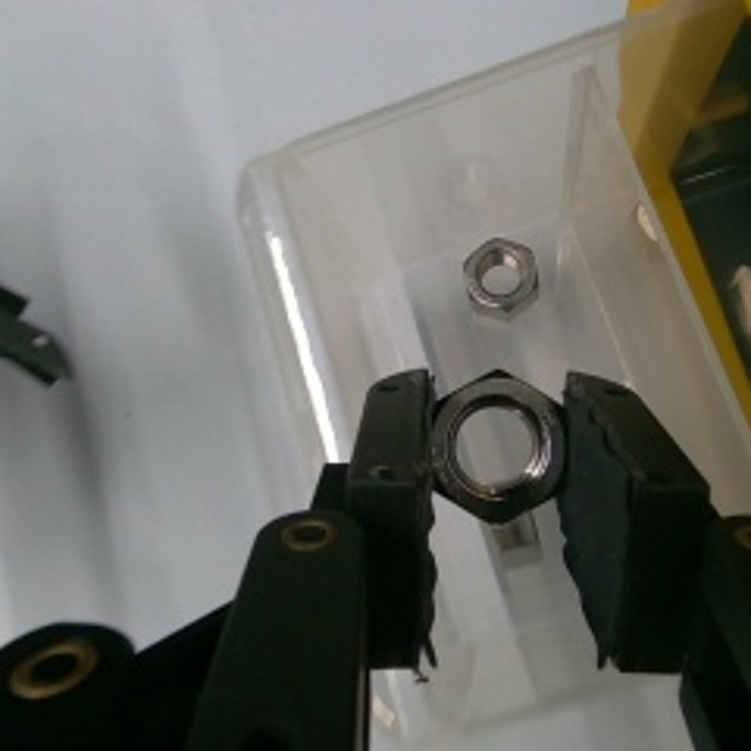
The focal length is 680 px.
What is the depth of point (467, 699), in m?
0.123
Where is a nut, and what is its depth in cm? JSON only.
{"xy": [499, 251], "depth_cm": 20.0}
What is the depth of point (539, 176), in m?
0.187
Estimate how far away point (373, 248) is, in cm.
19.3
